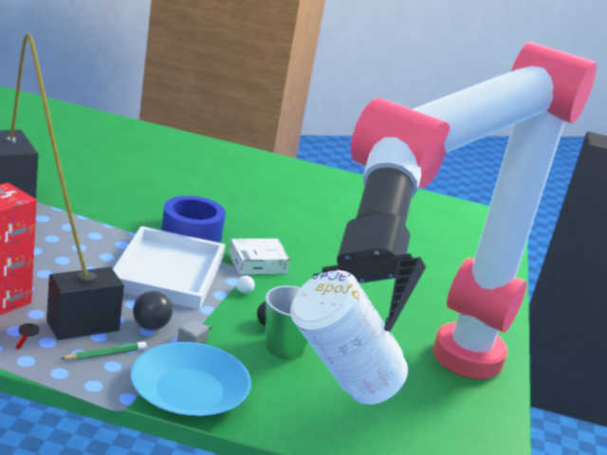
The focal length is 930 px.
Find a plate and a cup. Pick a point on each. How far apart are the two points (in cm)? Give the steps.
Plate: pixel (191, 378), depth ≈ 124.7 cm
Cup: pixel (282, 325), depth ≈ 129.9 cm
Offset across the image ≈ 13.7 cm
Depth offset = 129.9 − 124.7 = 5.2 cm
Total distance = √(offset across the image² + depth offset²) = √(13.7² + 5.2²) = 14.7 cm
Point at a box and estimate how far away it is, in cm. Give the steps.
Position in the image: (259, 256)
Edges: (230, 256), (287, 256)
Size in the image = 287 − 230 = 57 px
Real size ≈ 9.4 cm
Depth = focal length × real size / size in the image = 930 × 9.4 / 57 = 153.4 cm
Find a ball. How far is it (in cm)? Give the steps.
Position in the image: (153, 310)
Edges: (133, 310), (172, 310)
Size in the image = 172 − 133 = 39 px
Real size ≈ 5.4 cm
Depth = focal length × real size / size in the image = 930 × 5.4 / 39 = 128.8 cm
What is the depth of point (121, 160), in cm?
183.8
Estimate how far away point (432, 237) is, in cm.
177.3
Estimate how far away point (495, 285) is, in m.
1.32
